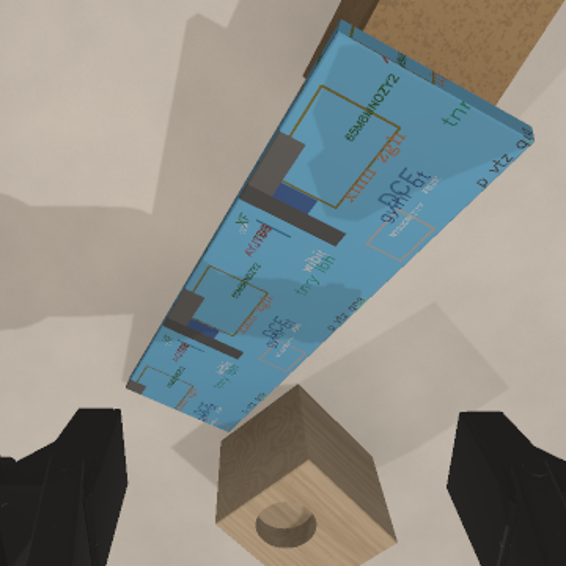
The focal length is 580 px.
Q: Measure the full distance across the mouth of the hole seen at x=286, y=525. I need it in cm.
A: 2.6cm.
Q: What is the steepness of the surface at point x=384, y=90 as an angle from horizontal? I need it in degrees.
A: 27°.
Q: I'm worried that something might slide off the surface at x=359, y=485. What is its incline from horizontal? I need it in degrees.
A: 90°.
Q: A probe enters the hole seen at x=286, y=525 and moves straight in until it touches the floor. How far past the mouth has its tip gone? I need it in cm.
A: 1.1cm.
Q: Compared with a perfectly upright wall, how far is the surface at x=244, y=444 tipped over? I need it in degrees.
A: 0°.
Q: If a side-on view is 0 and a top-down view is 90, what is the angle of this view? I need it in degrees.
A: 67°.
